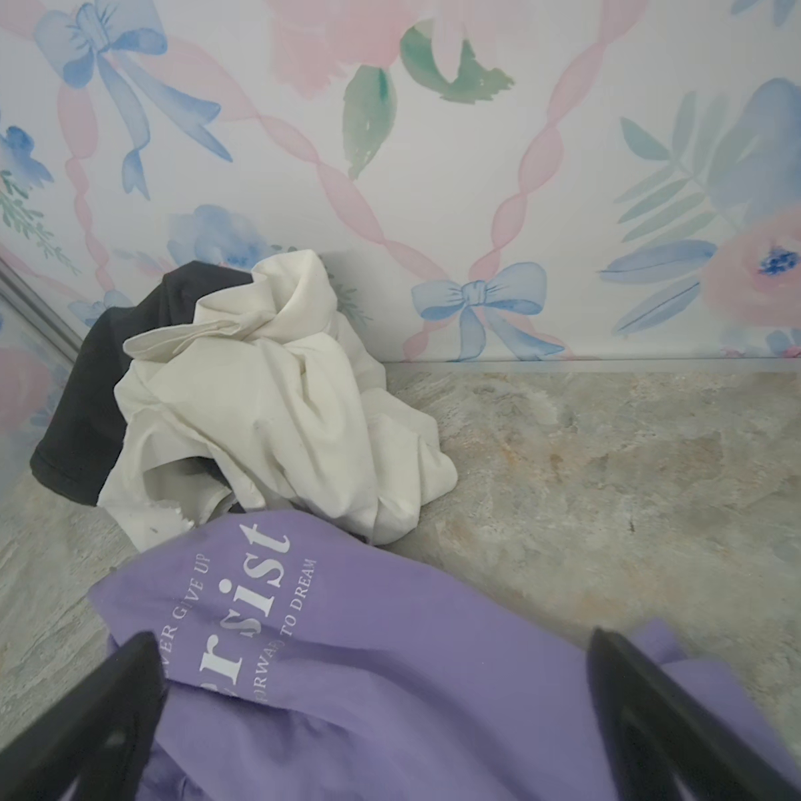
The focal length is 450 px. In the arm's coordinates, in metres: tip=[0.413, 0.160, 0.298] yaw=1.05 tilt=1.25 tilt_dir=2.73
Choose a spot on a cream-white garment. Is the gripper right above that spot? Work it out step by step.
Cream-white garment: pixel (252, 388)
Going straight down, the gripper lands at: (501, 791)
Gap right in the image ≈ -0.127 m
Gap up in the image ≈ 0.212 m
Image right, in the arm's axes = (cos(yaw), sin(yaw)) = (cos(1.05), sin(1.05)) = (0.498, 0.867)
Image up, in the arm's axes = (-sin(yaw), cos(yaw)) = (-0.867, 0.498)
Move = gap right × image right + gap up × image up = -0.127 × (0.498, 0.867) + 0.212 × (-0.867, 0.498) = (-0.247, -0.005) m
New position = tip + move = (0.413, 0.160) + (-0.247, -0.005) = (0.166, 0.155) m
Length of the move = √((-0.247)² + (-0.005)²) = 0.247 m
Lined up (within 0.02 m)? 0.247 ≥ 0.02, so no
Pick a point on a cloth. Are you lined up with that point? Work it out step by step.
Cloth: pixel (79, 448)
Going straight down, the gripper lands at: (501, 791)
Gap right in the image ≈ -0.321 m
Gap up in the image ≈ 0.225 m
Image right, in the arm's axes = (cos(yaw), sin(yaw)) = (cos(1.05), sin(1.05)) = (0.498, 0.867)
Image up, in the arm's axes = (-sin(yaw), cos(yaw)) = (-0.867, 0.498)
Move = gap right × image right + gap up × image up = -0.321 × (0.498, 0.867) + 0.225 × (-0.867, 0.498) = (-0.355, -0.166) m
New position = tip + move = (0.413, 0.160) + (-0.355, -0.166) = (0.058, -0.006) m
Length of the move = √((-0.355)² + (-0.166)²) = 0.392 m
Lined up (within 0.02 m)? 0.392 ≥ 0.02, so no
